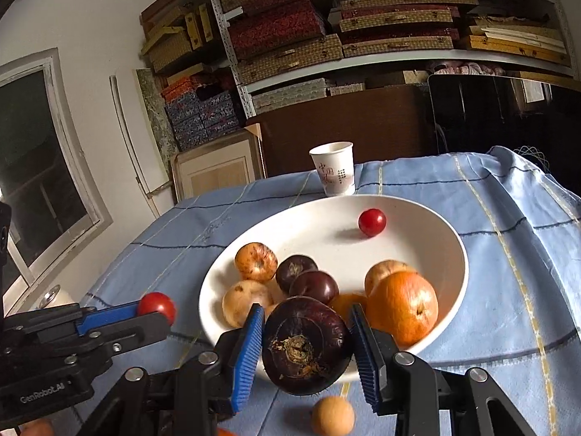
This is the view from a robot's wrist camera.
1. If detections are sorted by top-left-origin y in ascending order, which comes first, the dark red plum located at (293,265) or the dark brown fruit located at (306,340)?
the dark red plum
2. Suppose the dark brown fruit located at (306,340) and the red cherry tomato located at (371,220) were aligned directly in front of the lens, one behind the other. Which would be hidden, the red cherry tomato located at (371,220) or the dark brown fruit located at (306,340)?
the red cherry tomato
